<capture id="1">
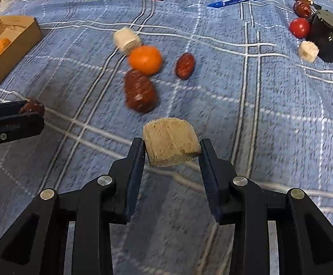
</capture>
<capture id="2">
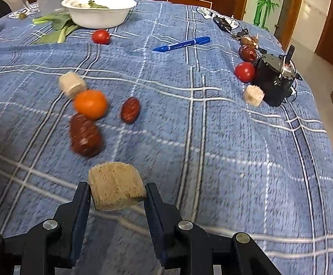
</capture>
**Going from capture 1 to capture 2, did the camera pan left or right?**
right

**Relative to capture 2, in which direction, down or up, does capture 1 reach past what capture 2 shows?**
down

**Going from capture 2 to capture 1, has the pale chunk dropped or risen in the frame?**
risen

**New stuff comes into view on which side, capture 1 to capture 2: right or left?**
right

